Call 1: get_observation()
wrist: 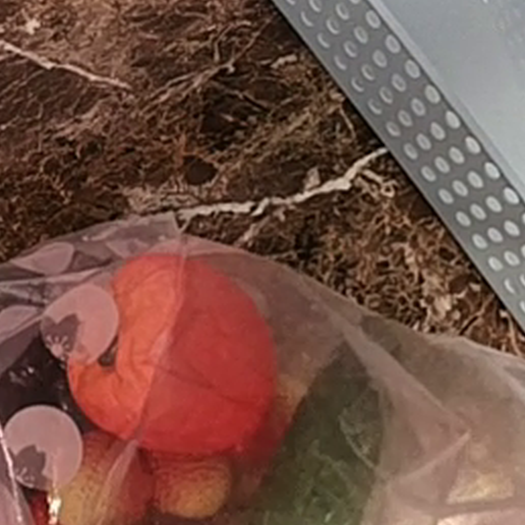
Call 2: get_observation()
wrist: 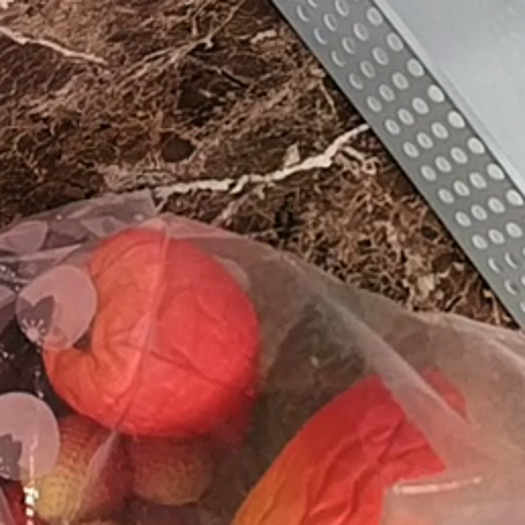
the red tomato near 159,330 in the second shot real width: 5 cm
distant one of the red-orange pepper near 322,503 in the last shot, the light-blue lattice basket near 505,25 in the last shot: The light-blue lattice basket
